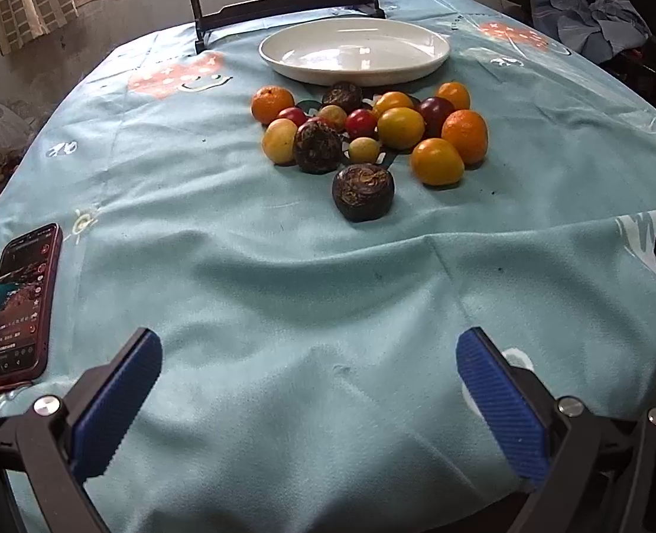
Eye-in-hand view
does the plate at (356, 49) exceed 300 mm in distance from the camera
yes
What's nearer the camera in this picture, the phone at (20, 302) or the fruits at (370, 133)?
the phone
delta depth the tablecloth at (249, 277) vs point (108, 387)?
~145 mm
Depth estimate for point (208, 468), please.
~145 mm
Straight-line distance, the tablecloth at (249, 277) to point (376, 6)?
~621 mm
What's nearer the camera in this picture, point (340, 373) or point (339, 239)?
point (340, 373)
